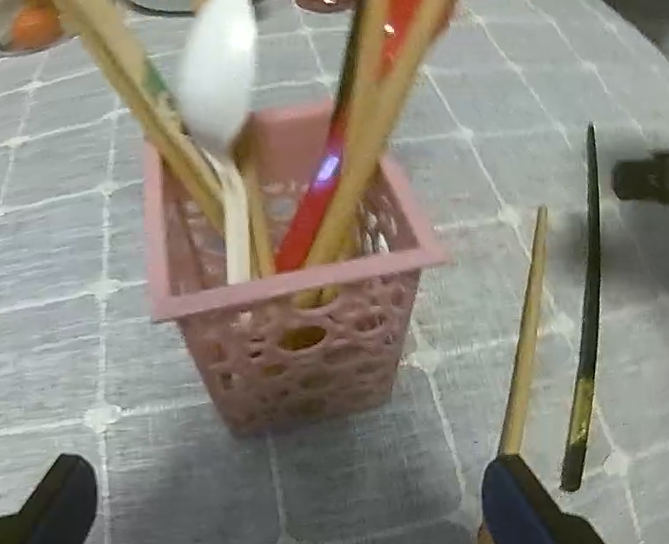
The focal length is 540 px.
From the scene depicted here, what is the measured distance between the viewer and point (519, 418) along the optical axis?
0.209 meters

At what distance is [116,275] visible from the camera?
0.250 m

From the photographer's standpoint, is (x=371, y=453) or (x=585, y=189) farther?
(x=585, y=189)

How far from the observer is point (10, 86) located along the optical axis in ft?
1.160

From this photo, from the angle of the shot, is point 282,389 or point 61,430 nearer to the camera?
point 282,389

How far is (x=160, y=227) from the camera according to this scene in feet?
0.462

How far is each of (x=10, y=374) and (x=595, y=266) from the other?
29.9cm

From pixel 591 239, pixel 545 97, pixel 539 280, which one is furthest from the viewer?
pixel 545 97

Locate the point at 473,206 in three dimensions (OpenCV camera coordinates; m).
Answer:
(0.075, -0.036, 0.281)

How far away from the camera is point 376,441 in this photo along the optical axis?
8.07 inches

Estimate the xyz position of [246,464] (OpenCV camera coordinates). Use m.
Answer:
(-0.034, 0.075, 0.198)

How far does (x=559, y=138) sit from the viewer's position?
321 millimetres

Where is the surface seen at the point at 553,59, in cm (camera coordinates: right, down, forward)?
(17.6, -17.1, 37.8)

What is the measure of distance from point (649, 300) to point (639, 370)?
4.5 centimetres

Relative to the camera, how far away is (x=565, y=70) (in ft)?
1.216

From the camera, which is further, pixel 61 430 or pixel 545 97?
pixel 545 97

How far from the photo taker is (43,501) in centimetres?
8.0

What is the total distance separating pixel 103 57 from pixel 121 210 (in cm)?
14.9

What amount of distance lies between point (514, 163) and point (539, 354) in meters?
0.127

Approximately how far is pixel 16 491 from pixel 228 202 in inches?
5.98

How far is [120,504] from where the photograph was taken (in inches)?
7.27

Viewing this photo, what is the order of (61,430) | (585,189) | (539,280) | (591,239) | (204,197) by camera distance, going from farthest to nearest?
(585,189) > (591,239) > (539,280) > (61,430) > (204,197)

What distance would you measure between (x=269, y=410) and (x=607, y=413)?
0.149m
